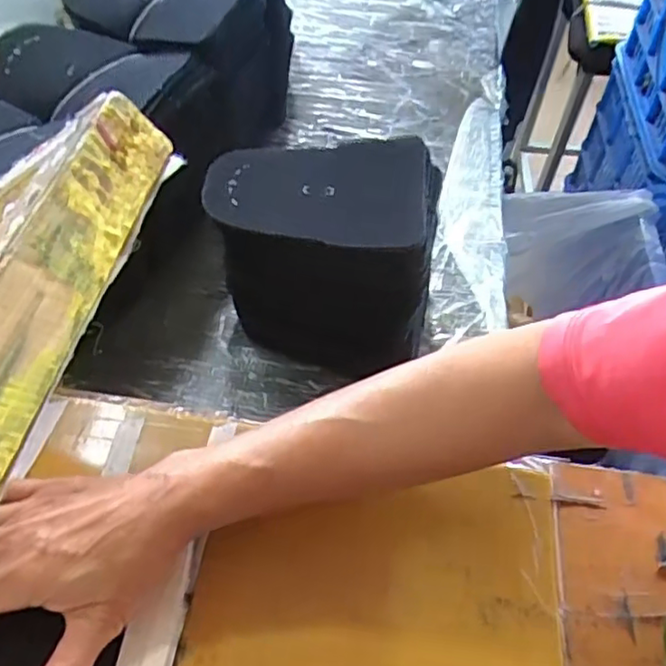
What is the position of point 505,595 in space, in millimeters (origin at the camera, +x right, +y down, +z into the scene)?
(95, 145, 350)

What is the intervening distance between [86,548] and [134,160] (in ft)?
0.641

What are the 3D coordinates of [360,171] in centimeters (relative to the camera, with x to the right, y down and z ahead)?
(1.8, -10.5, 41.3)

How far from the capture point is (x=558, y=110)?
146.6 centimetres

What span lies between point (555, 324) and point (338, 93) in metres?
0.466

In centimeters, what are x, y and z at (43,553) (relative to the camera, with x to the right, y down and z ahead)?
(-14.3, 10.9, 31.5)

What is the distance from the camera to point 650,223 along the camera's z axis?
2.754 ft

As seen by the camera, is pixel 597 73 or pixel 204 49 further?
pixel 597 73

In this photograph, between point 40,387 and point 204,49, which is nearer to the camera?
point 40,387

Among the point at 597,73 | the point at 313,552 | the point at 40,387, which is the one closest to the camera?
the point at 40,387

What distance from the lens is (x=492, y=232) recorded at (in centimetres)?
57.7

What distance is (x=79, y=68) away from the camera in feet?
1.528

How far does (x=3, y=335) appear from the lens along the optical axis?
0.176 meters

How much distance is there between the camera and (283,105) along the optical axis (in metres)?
0.655

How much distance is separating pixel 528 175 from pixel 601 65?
541mm

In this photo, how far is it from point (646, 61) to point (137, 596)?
1088mm

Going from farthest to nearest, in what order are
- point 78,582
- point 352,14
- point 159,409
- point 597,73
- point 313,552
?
point 597,73 > point 352,14 > point 159,409 > point 313,552 > point 78,582

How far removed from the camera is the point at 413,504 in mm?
376

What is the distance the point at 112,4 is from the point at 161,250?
194 millimetres

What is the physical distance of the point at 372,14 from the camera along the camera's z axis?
2.613 feet

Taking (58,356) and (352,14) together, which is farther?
(352,14)

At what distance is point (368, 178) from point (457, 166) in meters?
0.256

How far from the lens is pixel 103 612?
1.026 ft
